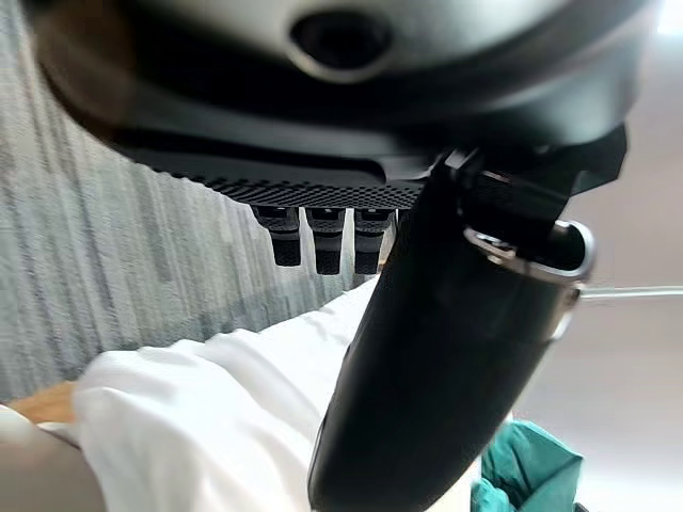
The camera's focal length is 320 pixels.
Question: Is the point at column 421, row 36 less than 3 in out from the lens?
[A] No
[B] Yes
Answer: [B] Yes

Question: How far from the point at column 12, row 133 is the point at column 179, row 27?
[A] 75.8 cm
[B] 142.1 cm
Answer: [A] 75.8 cm

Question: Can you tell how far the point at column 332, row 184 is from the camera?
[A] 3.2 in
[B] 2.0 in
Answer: [A] 3.2 in

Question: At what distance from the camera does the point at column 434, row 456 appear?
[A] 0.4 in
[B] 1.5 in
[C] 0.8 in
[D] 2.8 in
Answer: [D] 2.8 in

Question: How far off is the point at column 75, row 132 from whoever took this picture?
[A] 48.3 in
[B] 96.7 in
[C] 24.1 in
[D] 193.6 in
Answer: [C] 24.1 in

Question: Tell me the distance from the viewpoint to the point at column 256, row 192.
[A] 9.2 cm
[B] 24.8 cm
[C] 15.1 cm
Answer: [A] 9.2 cm

